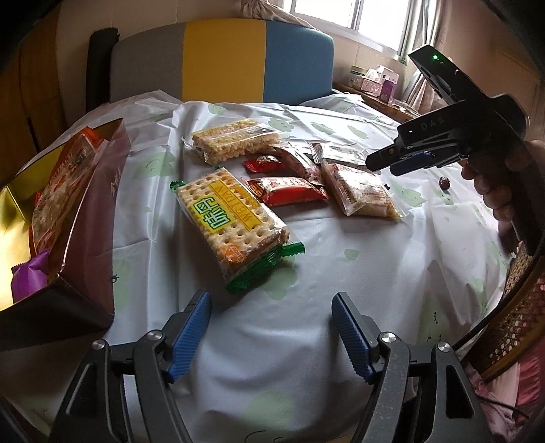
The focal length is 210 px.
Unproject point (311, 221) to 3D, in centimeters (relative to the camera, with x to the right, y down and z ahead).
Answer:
(3.3, -1.3, 16.8)

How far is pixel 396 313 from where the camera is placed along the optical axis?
120mm

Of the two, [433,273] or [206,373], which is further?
[433,273]

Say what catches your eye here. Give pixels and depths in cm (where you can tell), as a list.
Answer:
- purple wrapper (29, 278)
- small red candy (265, 163): 20.1 cm
- open maroon box (92, 211): 9.9 cm
- orange packet (58, 191)
- cracker pack (232, 218): 13.2 cm
- long red wrapper (286, 192): 16.4 cm

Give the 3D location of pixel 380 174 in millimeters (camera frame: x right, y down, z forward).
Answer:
(155, -90, 257)

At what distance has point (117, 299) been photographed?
104 millimetres

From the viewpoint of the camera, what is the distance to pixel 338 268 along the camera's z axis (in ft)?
0.46

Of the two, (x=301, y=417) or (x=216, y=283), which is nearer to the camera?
(x=301, y=417)

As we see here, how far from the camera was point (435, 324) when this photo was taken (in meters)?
0.12

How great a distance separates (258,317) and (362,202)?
0.413 feet

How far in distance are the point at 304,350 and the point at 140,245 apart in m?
0.13

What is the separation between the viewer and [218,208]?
137 mm

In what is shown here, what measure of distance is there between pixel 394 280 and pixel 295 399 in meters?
0.11

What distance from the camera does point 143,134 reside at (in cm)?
25.0

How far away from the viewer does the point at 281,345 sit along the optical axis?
0.338 feet

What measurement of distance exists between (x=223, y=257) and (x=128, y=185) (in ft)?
0.49

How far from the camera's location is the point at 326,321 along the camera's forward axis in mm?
114

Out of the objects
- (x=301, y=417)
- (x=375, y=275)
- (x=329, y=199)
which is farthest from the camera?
(x=329, y=199)
